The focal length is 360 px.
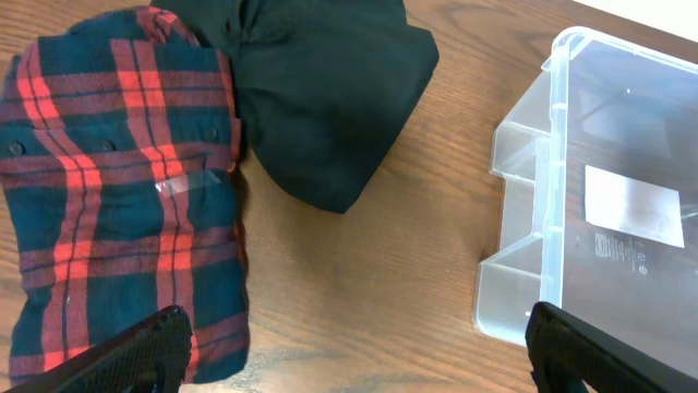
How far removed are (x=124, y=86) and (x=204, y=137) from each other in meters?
0.067

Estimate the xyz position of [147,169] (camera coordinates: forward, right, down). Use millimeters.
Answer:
(287, -166, -23)

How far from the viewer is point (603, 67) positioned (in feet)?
1.003

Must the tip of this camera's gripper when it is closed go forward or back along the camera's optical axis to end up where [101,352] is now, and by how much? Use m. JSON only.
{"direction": "back", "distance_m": 0.028}

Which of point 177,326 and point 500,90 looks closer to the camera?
point 177,326

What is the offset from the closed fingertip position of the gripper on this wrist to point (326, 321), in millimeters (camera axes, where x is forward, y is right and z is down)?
(227, -22, 79)

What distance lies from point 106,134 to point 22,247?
4.19 inches

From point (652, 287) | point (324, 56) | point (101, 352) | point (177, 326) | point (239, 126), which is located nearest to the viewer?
point (101, 352)

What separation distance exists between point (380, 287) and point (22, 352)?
0.275 metres

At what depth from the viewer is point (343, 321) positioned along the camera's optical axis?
1.065 feet

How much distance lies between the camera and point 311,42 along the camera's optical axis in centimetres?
35.2

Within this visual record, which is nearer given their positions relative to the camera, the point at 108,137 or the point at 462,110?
the point at 108,137

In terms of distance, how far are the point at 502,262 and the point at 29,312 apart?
398 mm

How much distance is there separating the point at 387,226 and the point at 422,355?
0.409 ft

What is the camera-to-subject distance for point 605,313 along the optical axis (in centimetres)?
36.4

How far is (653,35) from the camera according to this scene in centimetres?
51.4

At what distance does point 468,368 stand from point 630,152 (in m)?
0.317

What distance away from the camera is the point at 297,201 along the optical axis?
352mm

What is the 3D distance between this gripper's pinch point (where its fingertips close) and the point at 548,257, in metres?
0.188

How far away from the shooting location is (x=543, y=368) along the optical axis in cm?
8.7

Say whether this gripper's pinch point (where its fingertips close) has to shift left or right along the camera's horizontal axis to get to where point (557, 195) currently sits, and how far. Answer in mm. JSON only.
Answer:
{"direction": "right", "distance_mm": 145}

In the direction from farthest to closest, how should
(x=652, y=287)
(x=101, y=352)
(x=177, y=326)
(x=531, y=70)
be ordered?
(x=531, y=70)
(x=652, y=287)
(x=177, y=326)
(x=101, y=352)

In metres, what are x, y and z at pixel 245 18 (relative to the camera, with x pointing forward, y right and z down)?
(0.350, -0.105, -0.178)

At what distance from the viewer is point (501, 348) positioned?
1.116ft

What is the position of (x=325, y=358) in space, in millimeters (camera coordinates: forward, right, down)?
(313, -23, 143)

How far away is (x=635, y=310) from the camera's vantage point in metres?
0.370
